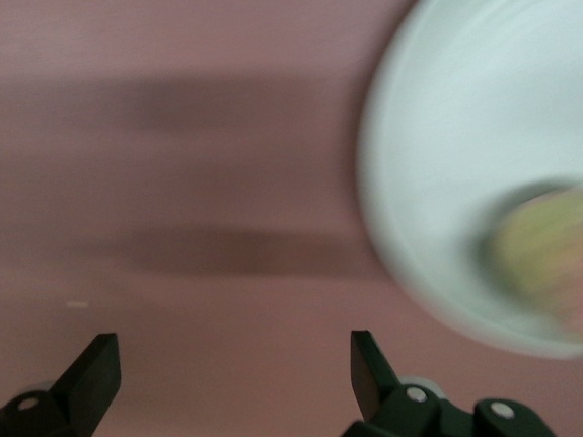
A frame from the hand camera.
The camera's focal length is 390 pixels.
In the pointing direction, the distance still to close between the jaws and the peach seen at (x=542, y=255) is 3.1 centimeters.
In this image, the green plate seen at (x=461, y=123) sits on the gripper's right.
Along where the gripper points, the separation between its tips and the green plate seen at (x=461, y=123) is 4.9 centimeters.
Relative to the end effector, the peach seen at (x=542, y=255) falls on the right.
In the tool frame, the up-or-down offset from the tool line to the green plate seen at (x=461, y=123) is 9.2 centimeters up.
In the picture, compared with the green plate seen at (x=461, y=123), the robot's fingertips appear lower.
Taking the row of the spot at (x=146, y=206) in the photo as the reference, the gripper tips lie below it.
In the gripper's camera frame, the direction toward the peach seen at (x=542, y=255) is up.
